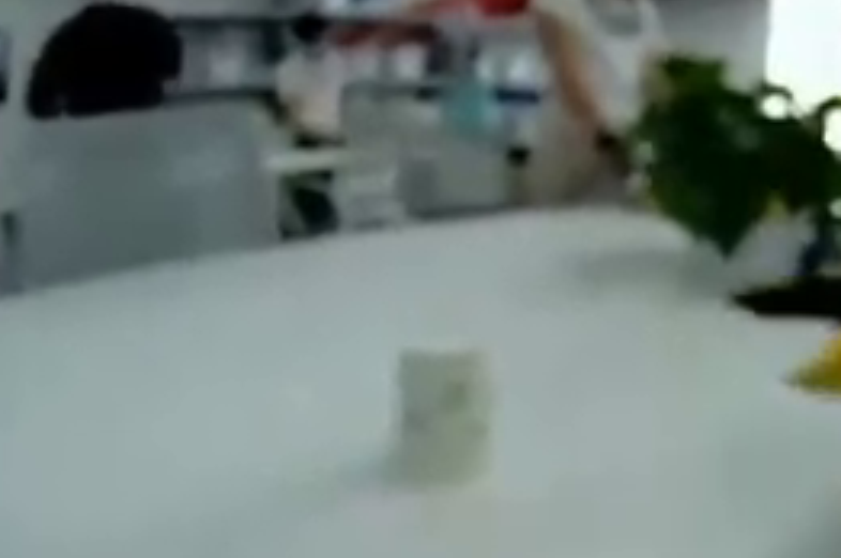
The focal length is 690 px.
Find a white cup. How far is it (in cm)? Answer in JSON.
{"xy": [441, 386], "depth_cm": 39.3}
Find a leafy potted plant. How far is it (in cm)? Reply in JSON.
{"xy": [743, 168], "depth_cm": 76.9}
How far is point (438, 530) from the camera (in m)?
0.366
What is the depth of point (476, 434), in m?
0.412
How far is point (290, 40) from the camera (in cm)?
472.3
